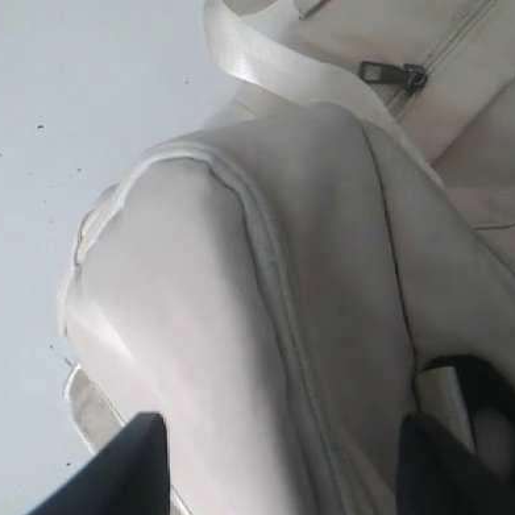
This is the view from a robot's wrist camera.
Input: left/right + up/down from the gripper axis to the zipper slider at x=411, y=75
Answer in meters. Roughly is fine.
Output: Right 0.06 meters, then up 0.06 meters
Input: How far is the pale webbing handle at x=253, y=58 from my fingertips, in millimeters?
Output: 236 millimeters
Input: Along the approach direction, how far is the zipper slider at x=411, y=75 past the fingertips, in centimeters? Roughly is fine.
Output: 23 centimeters
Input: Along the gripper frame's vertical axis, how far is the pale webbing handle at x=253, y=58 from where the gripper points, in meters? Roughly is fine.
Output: Up 0.07 meters
